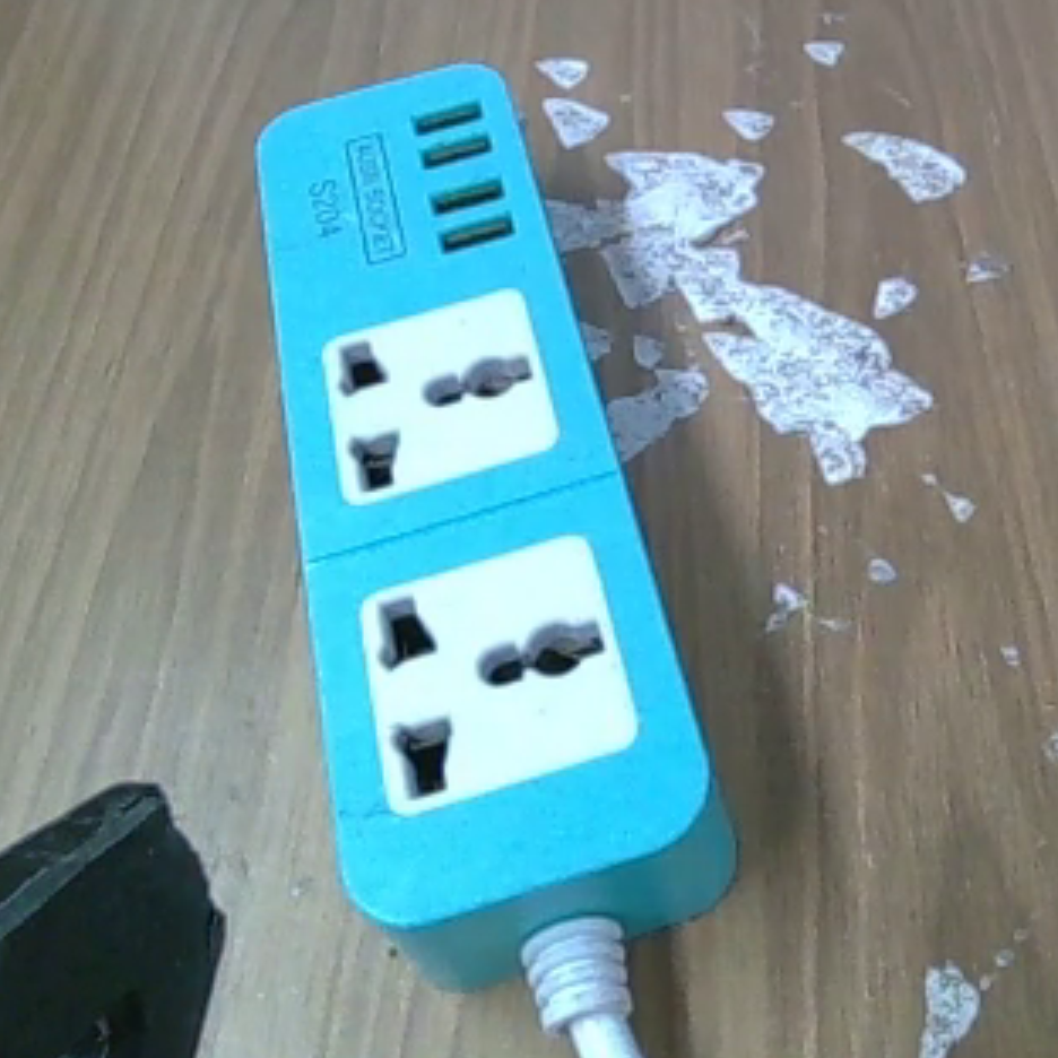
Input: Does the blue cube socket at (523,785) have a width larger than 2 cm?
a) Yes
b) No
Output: a
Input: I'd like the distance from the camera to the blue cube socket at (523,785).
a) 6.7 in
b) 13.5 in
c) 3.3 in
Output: a
